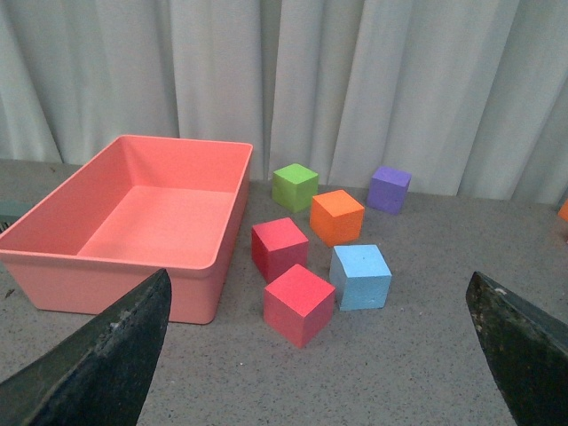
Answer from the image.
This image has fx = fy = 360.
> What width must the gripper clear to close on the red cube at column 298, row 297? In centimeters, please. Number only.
8
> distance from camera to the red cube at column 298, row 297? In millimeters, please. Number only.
395
